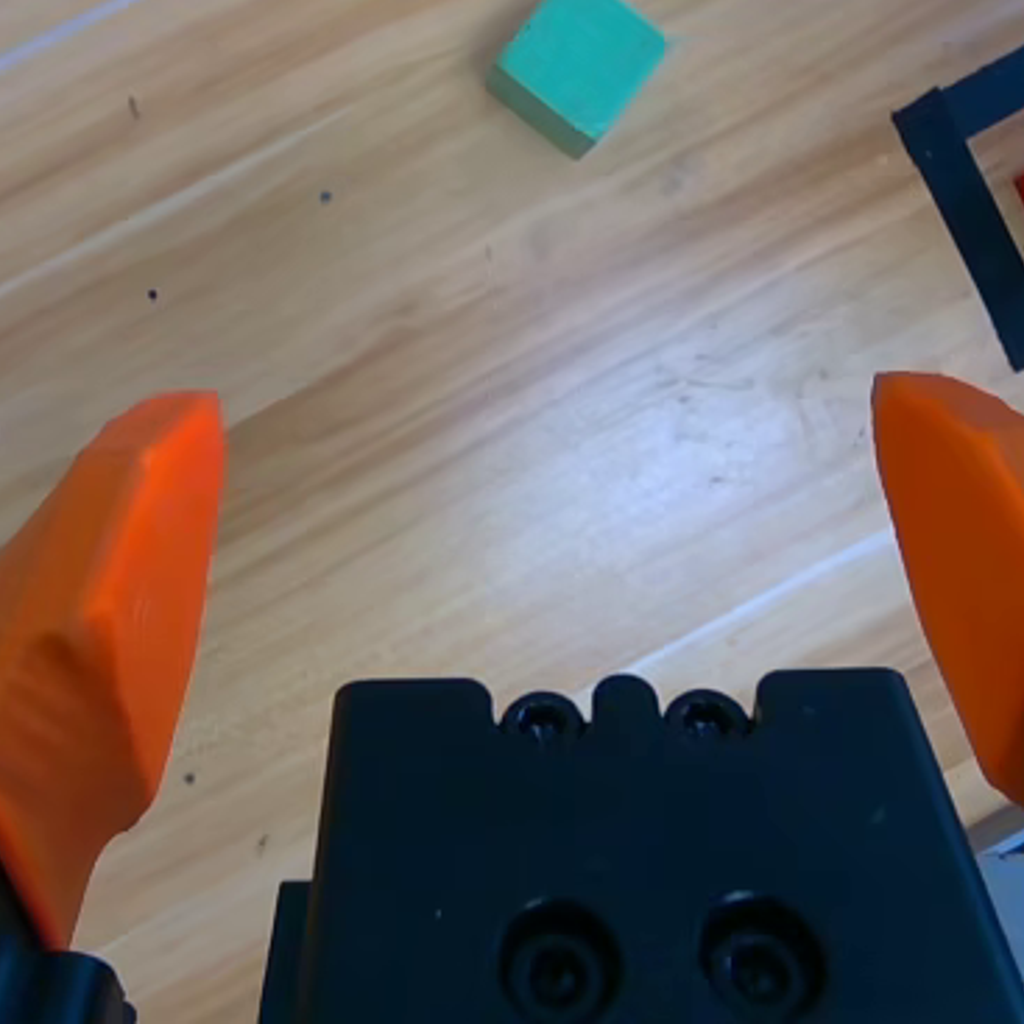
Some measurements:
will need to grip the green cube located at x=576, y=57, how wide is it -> Best guess: 4.1 centimeters.
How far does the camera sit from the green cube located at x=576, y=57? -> Estimated at 33.6 centimeters.
